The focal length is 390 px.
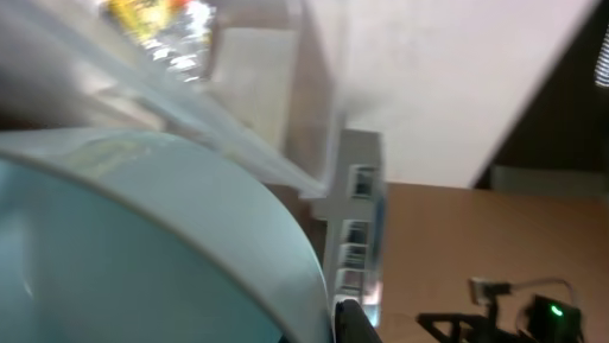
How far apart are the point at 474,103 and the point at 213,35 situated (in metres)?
0.584

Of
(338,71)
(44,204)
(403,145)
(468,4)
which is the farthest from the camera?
(403,145)

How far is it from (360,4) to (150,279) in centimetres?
49.2

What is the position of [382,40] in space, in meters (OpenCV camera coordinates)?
(0.122, -0.202, 0.593)

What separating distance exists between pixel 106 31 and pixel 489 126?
30.74 inches

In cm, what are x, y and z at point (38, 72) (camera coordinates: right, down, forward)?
(-10.3, -3.8, 15.7)

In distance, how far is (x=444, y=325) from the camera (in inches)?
21.91

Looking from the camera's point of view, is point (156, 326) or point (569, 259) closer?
point (156, 326)

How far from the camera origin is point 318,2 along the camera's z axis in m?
0.540

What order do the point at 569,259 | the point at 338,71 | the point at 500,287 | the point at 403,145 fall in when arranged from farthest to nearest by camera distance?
the point at 569,259 > the point at 403,145 > the point at 338,71 > the point at 500,287

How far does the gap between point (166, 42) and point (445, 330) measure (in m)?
0.533

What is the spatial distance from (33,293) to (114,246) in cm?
2.7

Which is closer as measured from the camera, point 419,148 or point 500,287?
point 500,287

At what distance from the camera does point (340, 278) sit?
596 millimetres

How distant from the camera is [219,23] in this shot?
29.4 centimetres

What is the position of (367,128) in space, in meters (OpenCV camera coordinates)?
(0.148, -0.100, 0.898)

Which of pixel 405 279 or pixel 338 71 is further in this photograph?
pixel 405 279

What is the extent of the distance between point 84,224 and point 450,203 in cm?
120.4

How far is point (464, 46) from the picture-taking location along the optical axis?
57.5 centimetres

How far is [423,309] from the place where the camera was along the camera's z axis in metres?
1.115

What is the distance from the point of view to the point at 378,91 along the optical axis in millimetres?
735

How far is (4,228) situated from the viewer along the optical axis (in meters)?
0.116

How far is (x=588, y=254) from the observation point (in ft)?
3.474
